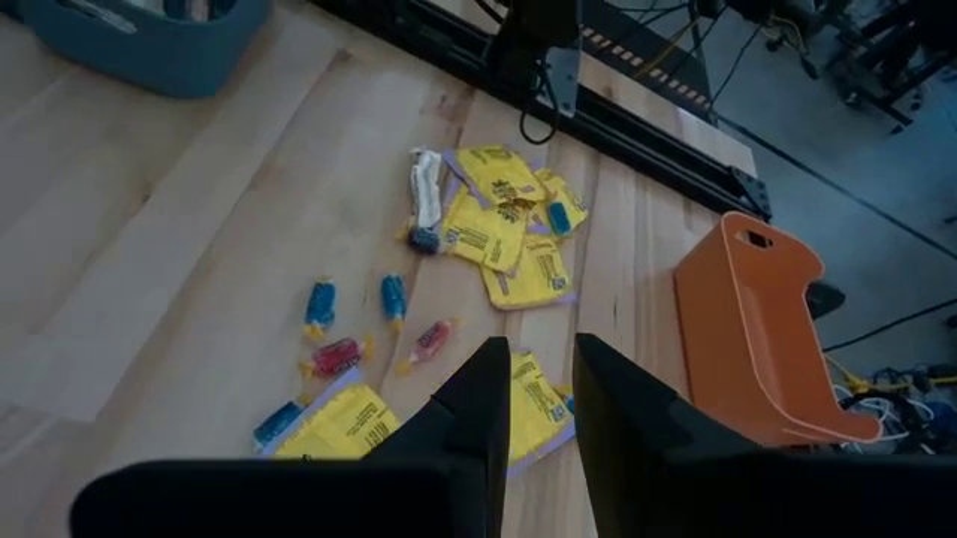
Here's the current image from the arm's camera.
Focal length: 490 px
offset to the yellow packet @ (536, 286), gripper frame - 3.4cm to the right, 9.9cm down and 28.2cm forward
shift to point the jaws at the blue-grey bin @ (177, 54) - 21.7cm to the left and 7.9cm up
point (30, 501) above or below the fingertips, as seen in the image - below
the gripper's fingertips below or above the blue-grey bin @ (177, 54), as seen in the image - below
